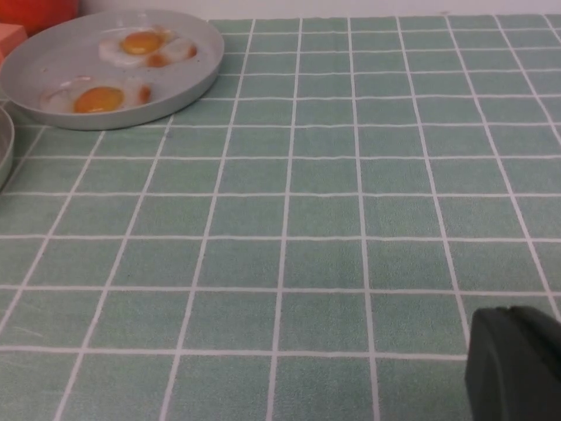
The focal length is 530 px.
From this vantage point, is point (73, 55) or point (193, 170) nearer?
point (193, 170)

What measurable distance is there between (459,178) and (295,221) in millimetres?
115

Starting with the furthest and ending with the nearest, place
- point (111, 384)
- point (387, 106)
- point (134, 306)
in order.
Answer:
point (387, 106)
point (134, 306)
point (111, 384)

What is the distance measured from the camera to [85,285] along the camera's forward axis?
307 millimetres

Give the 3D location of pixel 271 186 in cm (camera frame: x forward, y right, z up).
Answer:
(36.0, -0.6, 1.6)

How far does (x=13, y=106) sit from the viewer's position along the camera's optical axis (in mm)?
460

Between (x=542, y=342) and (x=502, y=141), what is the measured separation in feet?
1.03

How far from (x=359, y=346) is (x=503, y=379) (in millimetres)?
180

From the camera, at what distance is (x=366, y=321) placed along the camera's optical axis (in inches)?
10.74

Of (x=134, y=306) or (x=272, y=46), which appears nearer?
(x=134, y=306)

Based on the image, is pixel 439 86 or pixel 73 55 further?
pixel 73 55

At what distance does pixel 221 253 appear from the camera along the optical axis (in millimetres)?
318

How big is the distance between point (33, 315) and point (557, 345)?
0.901ft

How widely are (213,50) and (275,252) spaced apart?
25.3cm

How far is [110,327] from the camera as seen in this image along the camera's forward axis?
0.930 ft

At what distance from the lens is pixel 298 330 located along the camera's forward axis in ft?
0.90

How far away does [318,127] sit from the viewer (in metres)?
0.41

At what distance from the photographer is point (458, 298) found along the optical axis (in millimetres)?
279

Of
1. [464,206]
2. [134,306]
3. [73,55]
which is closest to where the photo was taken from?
[134,306]

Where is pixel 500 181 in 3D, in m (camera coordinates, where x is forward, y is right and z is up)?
(0.346, 0.145, 0.019)

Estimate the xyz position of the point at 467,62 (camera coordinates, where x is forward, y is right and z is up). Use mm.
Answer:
(464, 164, 130)

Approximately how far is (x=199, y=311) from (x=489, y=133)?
0.25m

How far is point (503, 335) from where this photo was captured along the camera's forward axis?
0.313ft
